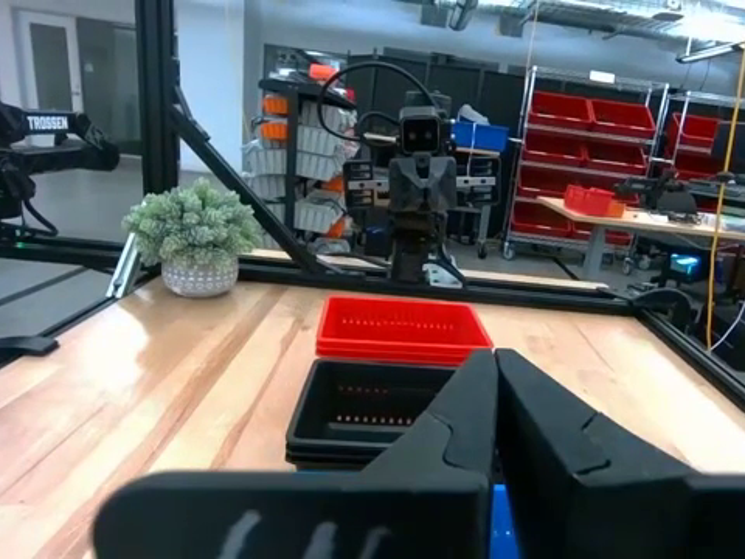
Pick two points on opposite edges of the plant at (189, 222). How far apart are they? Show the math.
Physical size ~ 9.8 cm
Edge pixels: (179, 188), (203, 265)
Apparent size = sqrt((203 - 179)**2 + (265 - 188)**2) = 81 px
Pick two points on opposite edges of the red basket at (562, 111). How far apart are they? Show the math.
Physical size ~ 51.4 cm
Edge pixels: (532, 106), (590, 115)
Apparent size = sqrt((590 - 532)**2 + (115 - 106)**2) = 59 px
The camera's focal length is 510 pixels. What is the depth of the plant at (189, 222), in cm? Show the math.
Depth = focal length * physical size / apparent size = 510 * 9.8 / 81 = 61.7 cm
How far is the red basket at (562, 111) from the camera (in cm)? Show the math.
Depth = focal length * physical size / apparent size = 510 * 51.4 / 59 = 444.3 cm
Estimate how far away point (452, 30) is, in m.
4.658
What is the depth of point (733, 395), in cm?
54.9
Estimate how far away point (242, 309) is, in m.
0.635
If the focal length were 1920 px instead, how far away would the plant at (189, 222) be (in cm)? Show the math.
Depth = focal length * physical size / apparent size = 1920 * 9.8 / 81 = 232.3 cm
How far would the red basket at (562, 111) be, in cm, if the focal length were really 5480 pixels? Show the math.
Depth = focal length * physical size / apparent size = 5480 * 51.4 / 59 = 4774.1 cm
